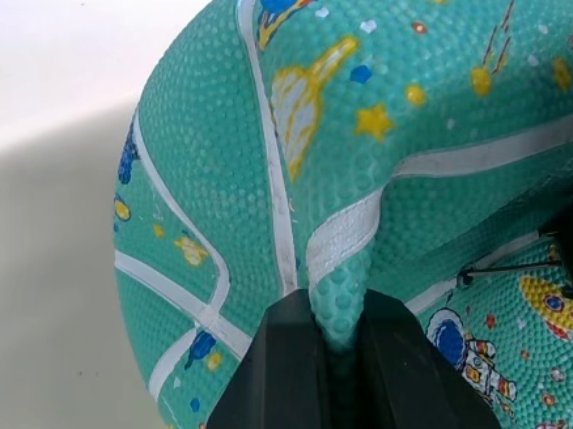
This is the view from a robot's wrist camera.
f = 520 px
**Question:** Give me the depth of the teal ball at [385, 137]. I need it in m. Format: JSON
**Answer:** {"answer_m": 0.077}

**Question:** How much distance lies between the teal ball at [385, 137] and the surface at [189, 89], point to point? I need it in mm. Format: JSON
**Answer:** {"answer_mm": 50}

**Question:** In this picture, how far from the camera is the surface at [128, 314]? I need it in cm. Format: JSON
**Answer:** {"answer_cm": 13.9}

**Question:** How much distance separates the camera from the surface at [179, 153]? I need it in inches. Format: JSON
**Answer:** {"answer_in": 4.5}

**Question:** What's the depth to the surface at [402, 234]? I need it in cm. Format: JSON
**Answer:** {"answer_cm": 9.3}

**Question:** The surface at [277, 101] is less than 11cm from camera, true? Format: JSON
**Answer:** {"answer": true}

